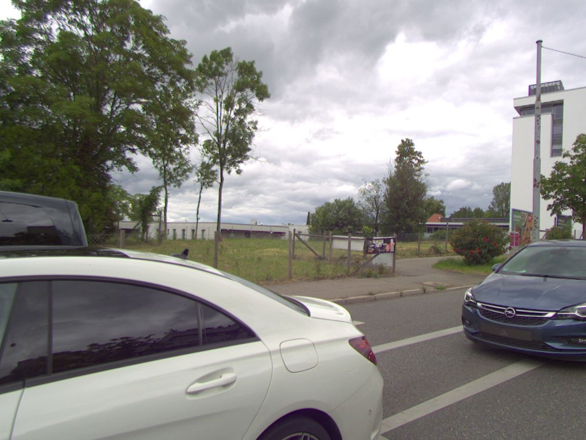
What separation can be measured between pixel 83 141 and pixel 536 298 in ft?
82.8

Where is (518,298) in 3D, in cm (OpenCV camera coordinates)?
(267, 90, 505)

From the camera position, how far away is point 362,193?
200 feet

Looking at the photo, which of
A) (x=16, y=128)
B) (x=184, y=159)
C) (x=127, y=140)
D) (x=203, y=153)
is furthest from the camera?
(x=203, y=153)

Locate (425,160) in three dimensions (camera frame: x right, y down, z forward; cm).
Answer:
(2050, -877, 6695)

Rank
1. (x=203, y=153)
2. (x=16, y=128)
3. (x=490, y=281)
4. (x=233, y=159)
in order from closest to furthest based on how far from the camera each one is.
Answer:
(x=490, y=281), (x=16, y=128), (x=233, y=159), (x=203, y=153)

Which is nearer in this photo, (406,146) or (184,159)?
(184,159)

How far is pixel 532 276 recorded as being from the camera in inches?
213

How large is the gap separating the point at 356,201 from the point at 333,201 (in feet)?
18.8

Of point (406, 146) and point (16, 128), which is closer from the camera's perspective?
point (16, 128)

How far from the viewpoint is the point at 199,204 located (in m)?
41.2

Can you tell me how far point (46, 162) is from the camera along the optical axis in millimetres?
21761

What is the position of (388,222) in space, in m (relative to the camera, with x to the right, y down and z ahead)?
(13.12, 0.35, 58.93)

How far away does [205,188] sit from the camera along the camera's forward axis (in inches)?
1635

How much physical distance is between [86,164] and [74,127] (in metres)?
2.12

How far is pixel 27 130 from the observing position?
21886mm

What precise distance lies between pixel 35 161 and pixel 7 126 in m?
2.30

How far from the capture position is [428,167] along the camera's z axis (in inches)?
2566

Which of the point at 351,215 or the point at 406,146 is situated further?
the point at 406,146

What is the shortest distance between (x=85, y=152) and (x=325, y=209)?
34216 mm

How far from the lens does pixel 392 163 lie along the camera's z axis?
61050mm

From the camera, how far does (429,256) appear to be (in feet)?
77.2

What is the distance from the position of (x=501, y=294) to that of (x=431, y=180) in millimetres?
56200
